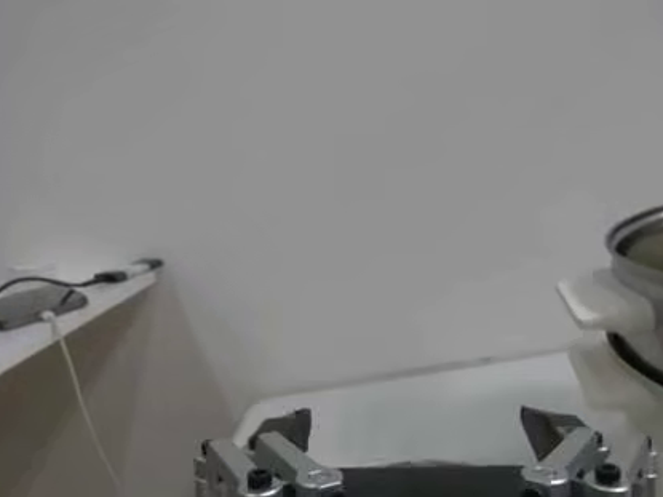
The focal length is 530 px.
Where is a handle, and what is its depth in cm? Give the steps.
Pixel: (606, 306)
Edges: (564, 301), (649, 301)
Apparent size = 649 - 564 = 85 px
Physical size ≈ 5.5 cm
Distance from the camera = focal length × physical size / apparent size = 530 × 5.5 / 85 = 34.3 cm
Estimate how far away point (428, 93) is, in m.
0.637
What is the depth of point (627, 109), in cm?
63.0
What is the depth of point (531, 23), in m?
0.607
